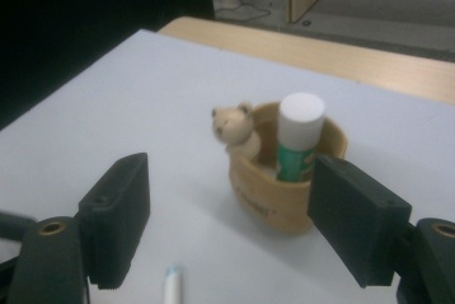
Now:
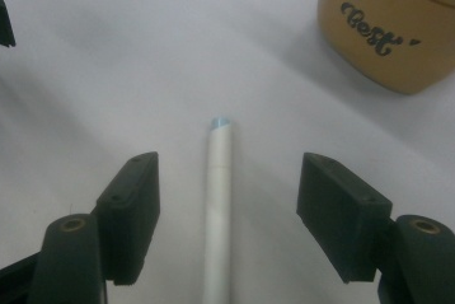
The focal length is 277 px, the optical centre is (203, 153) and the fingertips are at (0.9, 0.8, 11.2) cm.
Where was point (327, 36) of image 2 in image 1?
[239, 201]
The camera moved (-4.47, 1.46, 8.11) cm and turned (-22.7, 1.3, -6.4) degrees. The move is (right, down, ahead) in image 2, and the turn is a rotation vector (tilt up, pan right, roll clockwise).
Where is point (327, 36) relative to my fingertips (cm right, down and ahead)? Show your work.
Same point in image 1: (239, 201)
Lens distortion: small
Corrected for the turn = (239, 201) rotated by (22.7, -1.3, 6.4) degrees = (233, 93)
Parallax in x = 233 − 327 = -94 px
Pixels from centre = 233 − 203 = 30 px
Depth = (focal length × move right − pixels from centre × move ahead) / parallax = (277 × (-4.47) − 30 × 8.11) / (-94) = (-1238.19 − 243.3) / (-94) = -1481.49 / (-94) = 15.8 cm
Right of the camera = (x − centre x) × depth / focal length = (327 − 203) × 15.8 / 277 = 7.1 cm
Down from the camera = (y − centre y) × depth / focal length = (36 − 153) × 15.8 / 277 = -6.7 cm
Offset = (right, down, depth) − fingertips = (7.1, -6.7, 15.8) − (0.9, 0.8, 11.2) = (6.2, -7.5, 4.6) cm
Between the fingers? no
